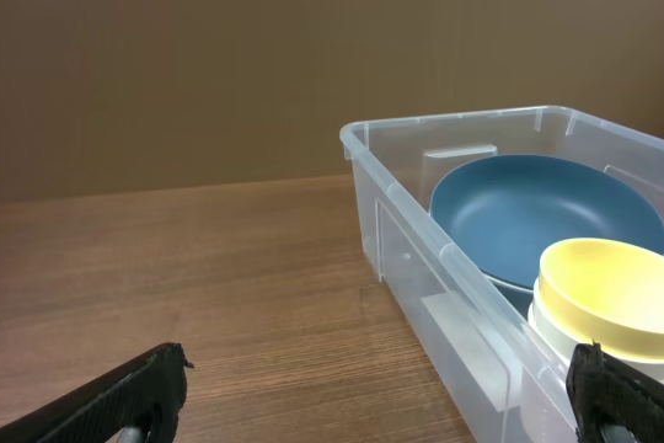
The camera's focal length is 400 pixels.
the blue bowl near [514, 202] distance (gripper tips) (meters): 0.362
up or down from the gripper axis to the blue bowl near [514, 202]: down
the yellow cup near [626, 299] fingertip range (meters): 0.181
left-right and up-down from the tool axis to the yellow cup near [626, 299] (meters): 0.135 to the right / 0.061 down
